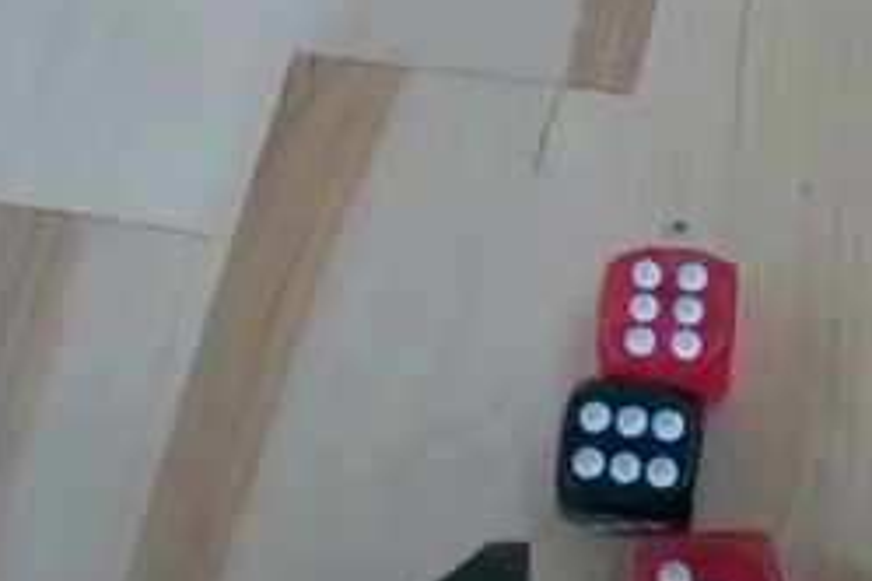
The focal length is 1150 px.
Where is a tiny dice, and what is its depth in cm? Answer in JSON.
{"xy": [632, 439], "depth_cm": 11.1}
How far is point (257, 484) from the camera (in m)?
0.128
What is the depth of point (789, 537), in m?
0.120
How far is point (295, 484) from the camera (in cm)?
12.8
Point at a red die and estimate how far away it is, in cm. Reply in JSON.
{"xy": [709, 575], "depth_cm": 10.8}
